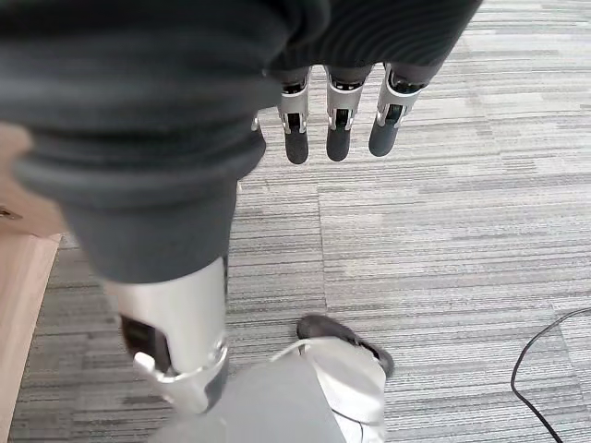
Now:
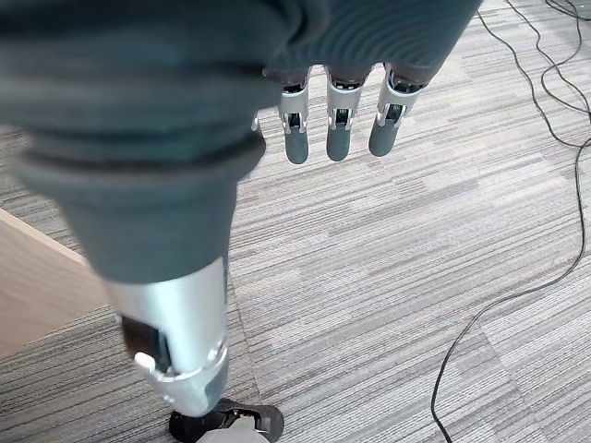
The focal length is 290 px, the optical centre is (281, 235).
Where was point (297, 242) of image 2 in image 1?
[386, 190]
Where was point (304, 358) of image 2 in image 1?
[371, 291]
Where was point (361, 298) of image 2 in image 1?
[437, 257]
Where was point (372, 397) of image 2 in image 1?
[428, 344]
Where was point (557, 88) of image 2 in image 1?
out of view
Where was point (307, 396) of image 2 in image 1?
[367, 322]
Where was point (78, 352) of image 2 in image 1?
hidden
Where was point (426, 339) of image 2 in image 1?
[495, 312]
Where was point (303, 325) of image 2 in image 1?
[376, 264]
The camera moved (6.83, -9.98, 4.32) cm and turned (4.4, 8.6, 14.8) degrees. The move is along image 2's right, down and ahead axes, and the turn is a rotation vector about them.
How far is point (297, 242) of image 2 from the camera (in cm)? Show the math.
Same point in image 1: (386, 190)
Lens distortion: small
With the camera's turn undone = (386, 190) rotated by (-4.4, -8.6, -14.8) degrees = (327, 195)
Shift in y = 195 − 242 = -47 px
Pixels from centre = 195 − 235 = -40 px
Depth = (focal length × move down − pixels from centre × move ahead) / shift = (290 × (-9.98) − (-40) × 4.32) / (-47) = (-2894.2 − (-172.8)) / (-47) = -2721.4 / (-47) = 57.9 cm
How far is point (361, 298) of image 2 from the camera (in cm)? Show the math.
Same point in image 1: (437, 257)
Lens distortion: small
With the camera's turn undone = (437, 257) rotated by (-4.4, -8.6, -14.8) degrees = (389, 244)
Shift in y = 244 − 298 = -54 px
Pixels from centre = 244 − 235 = 9 px
Depth = (focal length × move down − pixels from centre × move ahead) / shift = (290 × (-9.98) − 9 × 4.32) / (-54) = (-2894.2 − 38.88) / (-54) = -2933.08 / (-54) = 54.3 cm
